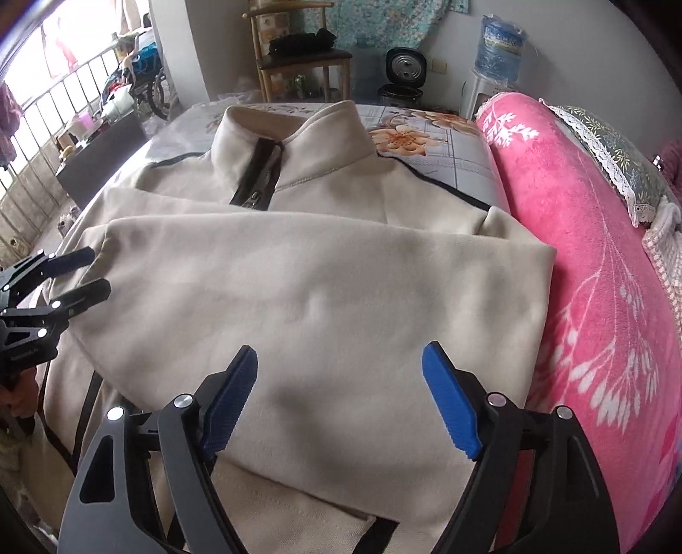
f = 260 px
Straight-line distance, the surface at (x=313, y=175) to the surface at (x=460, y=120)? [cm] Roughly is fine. About 25 cm
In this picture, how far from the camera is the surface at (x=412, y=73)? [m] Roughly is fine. About 0.98 m
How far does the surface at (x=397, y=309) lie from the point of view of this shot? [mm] About 141 mm
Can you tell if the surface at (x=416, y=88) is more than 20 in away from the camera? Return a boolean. True
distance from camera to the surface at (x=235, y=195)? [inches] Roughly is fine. About 8 in
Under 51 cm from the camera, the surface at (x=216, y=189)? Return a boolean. True
